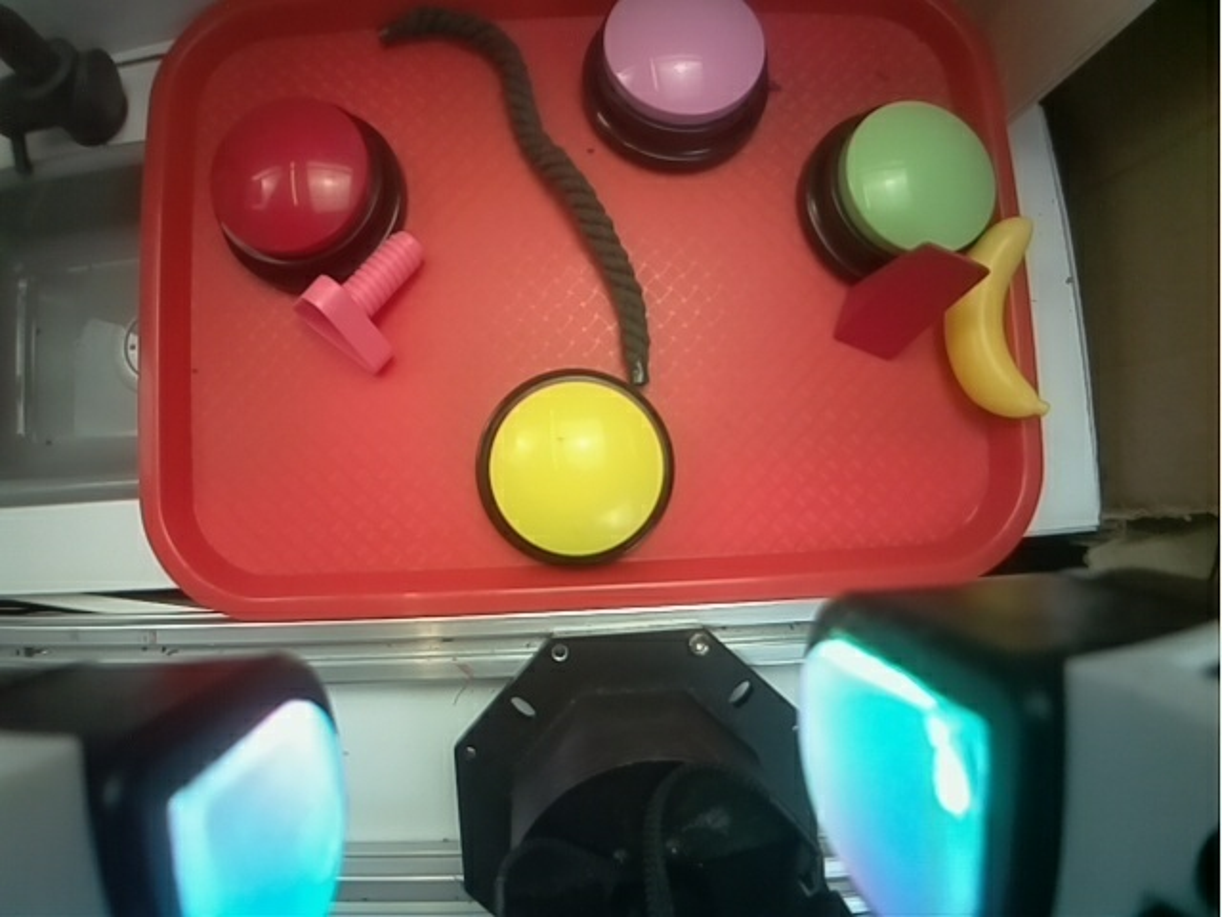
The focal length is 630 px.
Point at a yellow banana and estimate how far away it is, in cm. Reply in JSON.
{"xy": [993, 325], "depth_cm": 26.9}
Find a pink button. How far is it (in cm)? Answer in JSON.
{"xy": [682, 58], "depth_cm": 26.2}
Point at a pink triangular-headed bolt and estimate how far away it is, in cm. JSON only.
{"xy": [359, 298], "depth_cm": 26.6}
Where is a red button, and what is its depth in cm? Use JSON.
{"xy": [293, 172], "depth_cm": 25.5}
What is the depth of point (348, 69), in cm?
29.5
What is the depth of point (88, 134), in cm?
28.9
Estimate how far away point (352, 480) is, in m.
0.286
